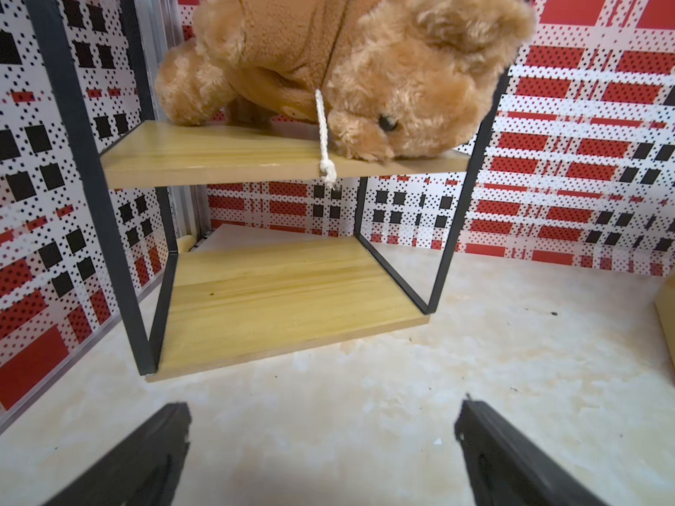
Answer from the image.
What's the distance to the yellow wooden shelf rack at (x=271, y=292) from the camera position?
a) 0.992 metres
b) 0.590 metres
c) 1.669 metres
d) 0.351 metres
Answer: d) 0.351 metres
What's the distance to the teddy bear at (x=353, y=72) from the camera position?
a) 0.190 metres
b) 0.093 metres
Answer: a) 0.190 metres
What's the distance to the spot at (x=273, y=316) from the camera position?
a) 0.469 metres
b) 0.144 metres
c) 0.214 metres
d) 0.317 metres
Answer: d) 0.317 metres
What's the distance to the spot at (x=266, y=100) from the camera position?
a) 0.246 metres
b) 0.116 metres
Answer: a) 0.246 metres
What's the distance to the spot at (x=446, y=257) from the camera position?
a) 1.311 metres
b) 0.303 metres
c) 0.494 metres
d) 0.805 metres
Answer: b) 0.303 metres
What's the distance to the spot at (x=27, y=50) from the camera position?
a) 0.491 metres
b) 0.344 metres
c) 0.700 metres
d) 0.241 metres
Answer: d) 0.241 metres
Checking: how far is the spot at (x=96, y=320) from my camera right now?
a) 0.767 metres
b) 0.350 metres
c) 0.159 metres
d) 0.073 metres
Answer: b) 0.350 metres
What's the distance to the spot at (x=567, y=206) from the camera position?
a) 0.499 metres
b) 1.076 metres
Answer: a) 0.499 metres
